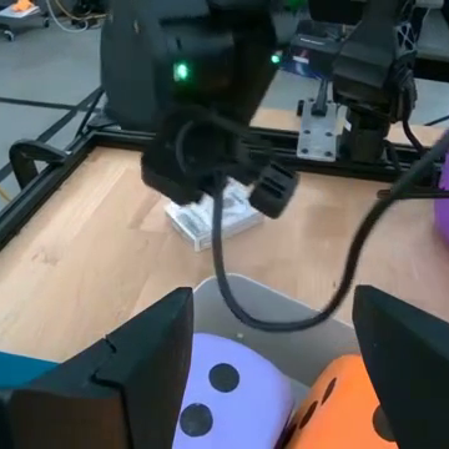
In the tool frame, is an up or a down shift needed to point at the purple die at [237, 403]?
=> Move the gripper down.
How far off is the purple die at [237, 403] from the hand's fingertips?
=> My estimate: 124mm.
